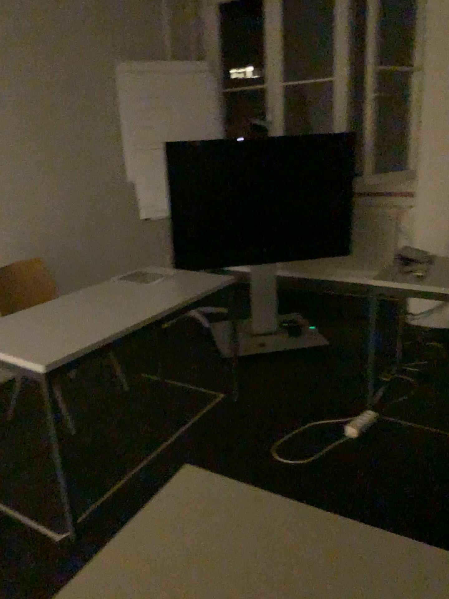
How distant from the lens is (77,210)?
356 cm

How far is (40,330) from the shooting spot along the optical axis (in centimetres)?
201

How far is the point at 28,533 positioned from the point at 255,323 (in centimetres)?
228

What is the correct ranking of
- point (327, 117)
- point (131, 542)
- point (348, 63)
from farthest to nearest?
point (327, 117) > point (348, 63) > point (131, 542)

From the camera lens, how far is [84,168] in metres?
3.56

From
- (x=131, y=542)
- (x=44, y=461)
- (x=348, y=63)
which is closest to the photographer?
(x=131, y=542)

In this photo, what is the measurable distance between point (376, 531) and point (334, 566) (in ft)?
0.38

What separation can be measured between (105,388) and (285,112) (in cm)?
280

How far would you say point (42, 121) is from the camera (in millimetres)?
3225

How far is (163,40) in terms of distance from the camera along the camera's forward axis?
4.18 metres

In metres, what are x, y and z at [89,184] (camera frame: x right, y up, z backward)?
(-0.97, 0.78, -3.62)

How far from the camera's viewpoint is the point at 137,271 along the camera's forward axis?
2.79m

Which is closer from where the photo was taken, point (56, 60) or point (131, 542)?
point (131, 542)

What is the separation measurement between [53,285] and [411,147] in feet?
9.30

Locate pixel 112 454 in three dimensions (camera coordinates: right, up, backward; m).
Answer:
(-0.53, -0.77, -2.41)

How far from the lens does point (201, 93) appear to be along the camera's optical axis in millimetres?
3719

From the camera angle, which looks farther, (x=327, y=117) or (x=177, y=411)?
(x=327, y=117)

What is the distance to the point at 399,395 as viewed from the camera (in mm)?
2785

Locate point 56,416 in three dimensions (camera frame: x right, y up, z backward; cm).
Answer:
(-92, -68, -274)

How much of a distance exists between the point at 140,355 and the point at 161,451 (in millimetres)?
1116

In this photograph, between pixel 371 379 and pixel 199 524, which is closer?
pixel 199 524

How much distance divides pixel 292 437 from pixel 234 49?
11.7 ft

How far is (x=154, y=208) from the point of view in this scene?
3645 millimetres
